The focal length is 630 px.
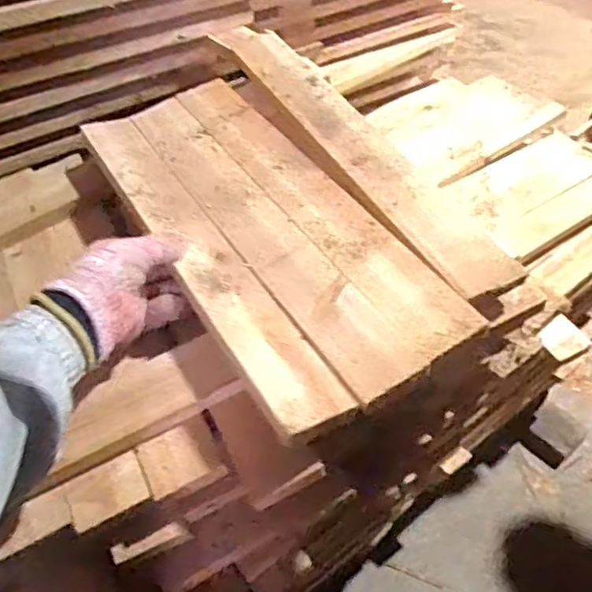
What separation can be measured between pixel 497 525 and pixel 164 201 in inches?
43.35

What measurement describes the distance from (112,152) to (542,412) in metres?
1.187

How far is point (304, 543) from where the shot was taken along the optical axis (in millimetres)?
639

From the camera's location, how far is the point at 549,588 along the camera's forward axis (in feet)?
4.016

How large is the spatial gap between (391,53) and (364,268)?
72.4cm

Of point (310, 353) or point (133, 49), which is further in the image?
point (133, 49)

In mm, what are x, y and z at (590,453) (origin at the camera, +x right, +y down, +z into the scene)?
(695, 370, 1478)

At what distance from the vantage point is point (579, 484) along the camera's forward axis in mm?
1433

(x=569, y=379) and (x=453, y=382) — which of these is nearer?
(x=453, y=382)

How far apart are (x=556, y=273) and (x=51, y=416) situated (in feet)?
2.539

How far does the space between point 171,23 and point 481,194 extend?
0.545 metres

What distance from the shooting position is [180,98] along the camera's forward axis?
75.4cm

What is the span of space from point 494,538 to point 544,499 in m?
0.157

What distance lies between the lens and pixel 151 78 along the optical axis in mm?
866

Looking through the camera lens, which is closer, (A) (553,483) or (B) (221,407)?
(B) (221,407)

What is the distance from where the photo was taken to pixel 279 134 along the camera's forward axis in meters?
0.687

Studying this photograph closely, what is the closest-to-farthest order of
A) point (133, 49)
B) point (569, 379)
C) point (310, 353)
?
1. point (310, 353)
2. point (133, 49)
3. point (569, 379)

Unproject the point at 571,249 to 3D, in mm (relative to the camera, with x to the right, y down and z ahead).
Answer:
(434, -74, 986)

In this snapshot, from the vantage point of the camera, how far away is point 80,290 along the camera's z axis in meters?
0.475

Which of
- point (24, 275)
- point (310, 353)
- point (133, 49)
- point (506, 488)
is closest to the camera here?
point (310, 353)

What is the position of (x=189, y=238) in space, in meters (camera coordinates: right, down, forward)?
(-0.101, -0.054, 0.594)

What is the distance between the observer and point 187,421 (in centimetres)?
52.6

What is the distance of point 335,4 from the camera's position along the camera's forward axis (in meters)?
0.984
